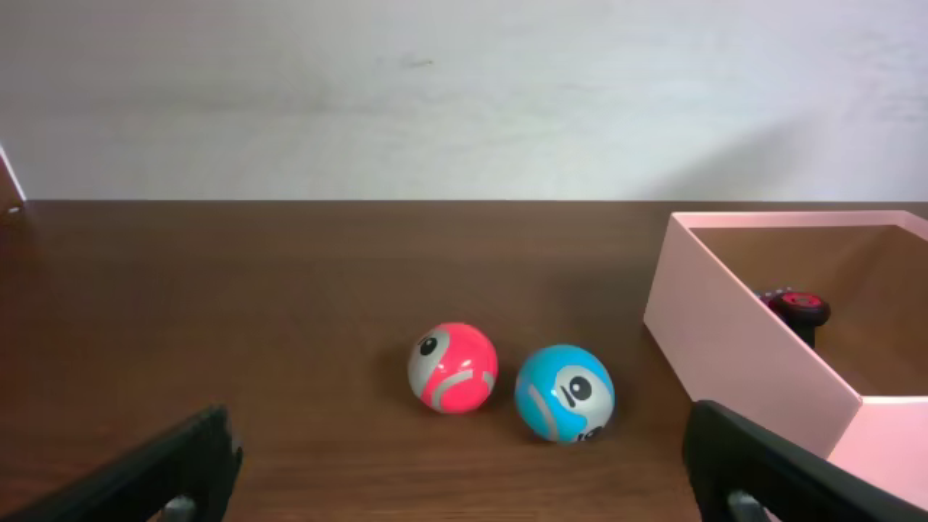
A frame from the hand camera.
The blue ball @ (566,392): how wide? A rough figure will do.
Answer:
Roughly 2 inches.
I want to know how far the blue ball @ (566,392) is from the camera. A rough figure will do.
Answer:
Roughly 11 inches.
